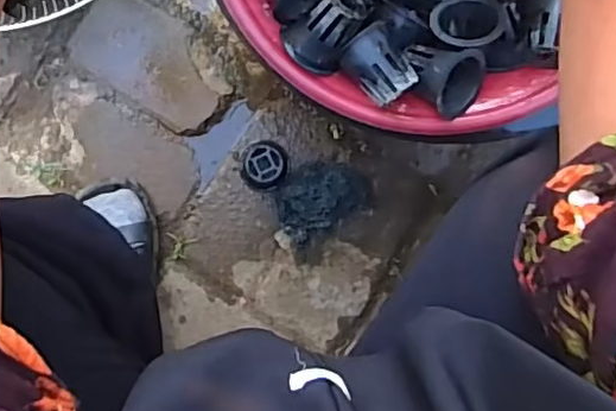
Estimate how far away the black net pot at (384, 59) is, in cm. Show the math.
Opposite edges: (356, 34), (402, 97)
Actual size ≈ 5.7 cm
Size in the image = √((402 - 356)² + (97 - 34)²) = 78 px
Focal length ≈ 660 px
Distance from the camera = focal length × actual size / size in the image = 660 × 5.7 / 78 = 48.2 cm
